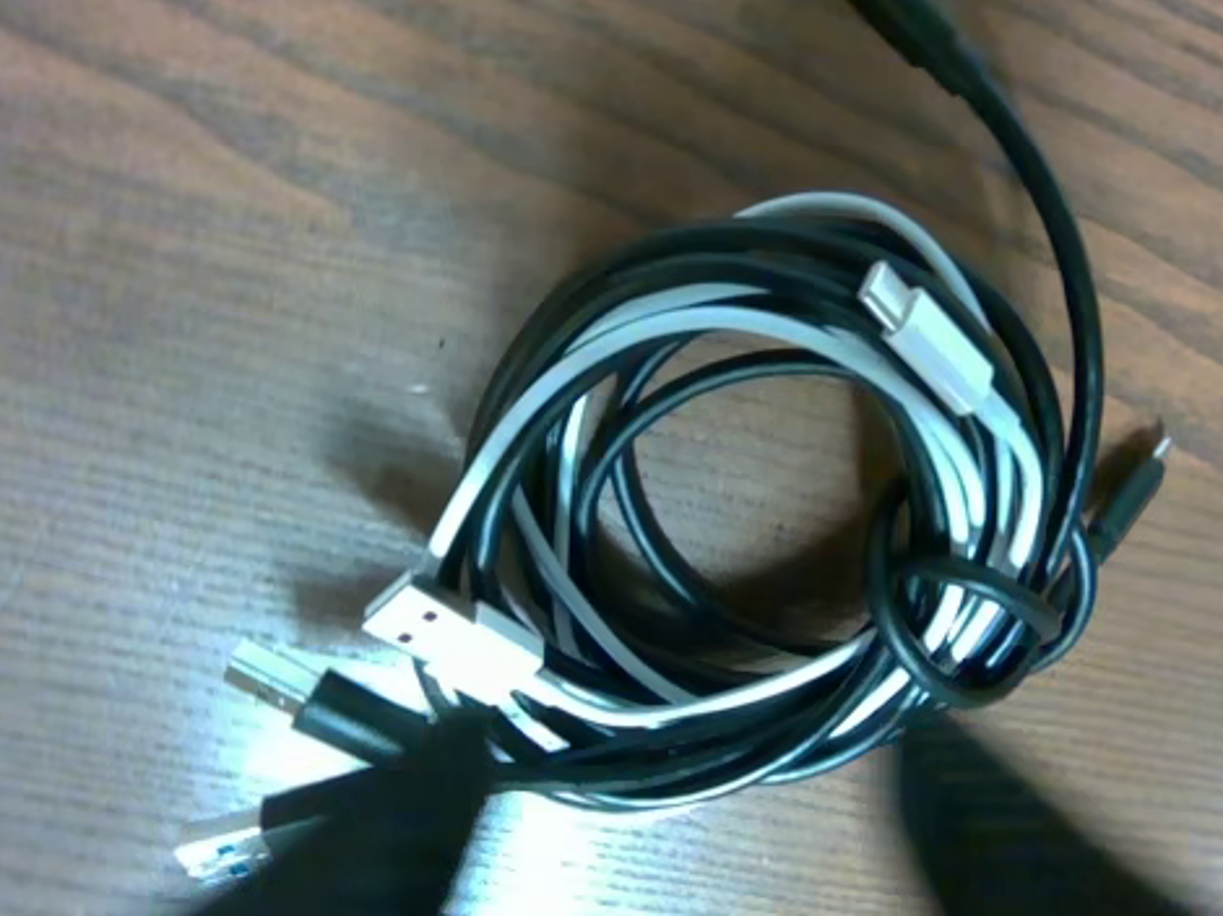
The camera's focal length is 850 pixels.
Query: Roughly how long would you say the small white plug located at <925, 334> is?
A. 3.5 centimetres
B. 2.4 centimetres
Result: B
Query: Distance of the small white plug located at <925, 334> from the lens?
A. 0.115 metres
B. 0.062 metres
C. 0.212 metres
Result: A
